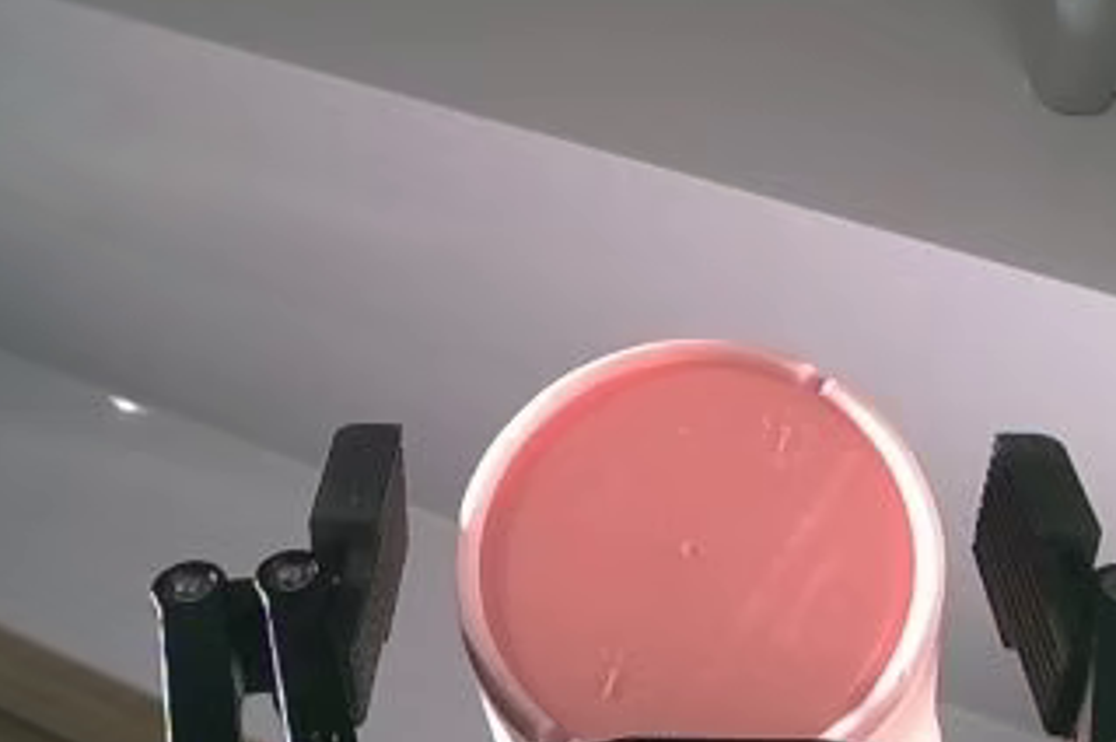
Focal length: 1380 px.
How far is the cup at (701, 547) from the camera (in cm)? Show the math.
True size: about 5.3 cm
Edges: (460, 546), (946, 550)
Size in the image = sqrt((946 - 460)^2 + (550 - 546)^2) = 486 px
Distance = focal length * true size / size in the image = 1380 * 5.3 / 486 = 15.0 cm
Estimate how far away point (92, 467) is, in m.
1.25
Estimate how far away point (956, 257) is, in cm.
70.7
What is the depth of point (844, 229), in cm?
72.4
